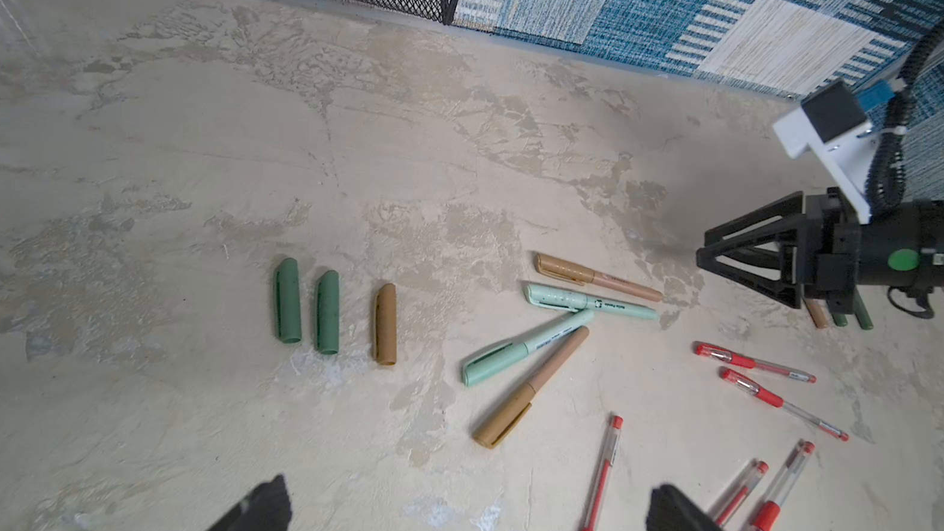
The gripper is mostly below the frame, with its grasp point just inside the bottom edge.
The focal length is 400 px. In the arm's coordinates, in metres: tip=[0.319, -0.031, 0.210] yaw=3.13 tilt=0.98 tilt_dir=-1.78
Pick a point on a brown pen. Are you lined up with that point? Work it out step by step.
Brown pen: at (559, 268)
Spot straight below the gripper: (374, 508)
Offset right in the picture ≈ 0.146 m
Offset up in the picture ≈ 0.180 m
Picture right, in the arm's axes = (cos(yaw), sin(yaw)) = (cos(3.13), sin(3.13)) = (-1.000, 0.012)
Picture up, in the arm's axes = (-sin(yaw), cos(yaw)) = (-0.012, -1.000)
Move = offset right × picture right + offset up × picture up = 0.146 × (-1.000, 0.012) + 0.180 × (-0.012, -1.000) = (-0.148, -0.178) m
Goal = tip + move = (0.319, -0.031) + (-0.148, -0.178) = (0.171, -0.209) m
Length of the move = √((-0.148)² + (-0.178)²) = 0.231 m
Lined up (within 0.02 m)? 0.231 ≥ 0.02, so no
